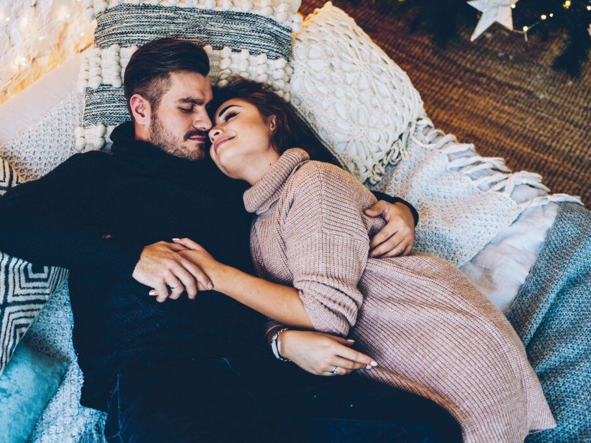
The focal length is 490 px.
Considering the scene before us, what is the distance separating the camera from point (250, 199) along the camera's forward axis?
129cm

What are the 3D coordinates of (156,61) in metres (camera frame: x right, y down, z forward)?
(-0.39, -0.45, 1.37)

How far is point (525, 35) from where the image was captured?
90.5 inches

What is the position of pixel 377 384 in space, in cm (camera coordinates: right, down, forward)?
(18, 36, 107)

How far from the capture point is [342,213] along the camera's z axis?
1.13 meters

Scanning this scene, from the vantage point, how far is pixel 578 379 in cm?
117

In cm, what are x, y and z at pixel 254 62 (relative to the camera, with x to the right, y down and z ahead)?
(-13, -50, 153)

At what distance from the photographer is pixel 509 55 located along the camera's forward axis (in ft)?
7.70

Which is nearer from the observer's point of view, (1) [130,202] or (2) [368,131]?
(1) [130,202]

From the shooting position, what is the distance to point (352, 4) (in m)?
2.53

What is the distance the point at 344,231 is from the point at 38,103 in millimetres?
1059

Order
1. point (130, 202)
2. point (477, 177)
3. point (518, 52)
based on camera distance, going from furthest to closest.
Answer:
point (518, 52), point (477, 177), point (130, 202)

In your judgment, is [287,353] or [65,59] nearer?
[287,353]

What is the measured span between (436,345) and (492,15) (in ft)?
5.06

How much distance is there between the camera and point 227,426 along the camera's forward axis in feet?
3.21

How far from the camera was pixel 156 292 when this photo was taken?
112 centimetres

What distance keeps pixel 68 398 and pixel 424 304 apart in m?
0.91

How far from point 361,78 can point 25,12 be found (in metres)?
1.07

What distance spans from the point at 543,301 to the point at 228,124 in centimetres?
97

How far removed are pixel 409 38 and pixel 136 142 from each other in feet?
5.37

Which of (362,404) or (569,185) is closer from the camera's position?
(362,404)

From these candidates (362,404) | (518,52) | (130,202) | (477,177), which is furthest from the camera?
(518,52)

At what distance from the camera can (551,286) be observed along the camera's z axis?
1.28 metres
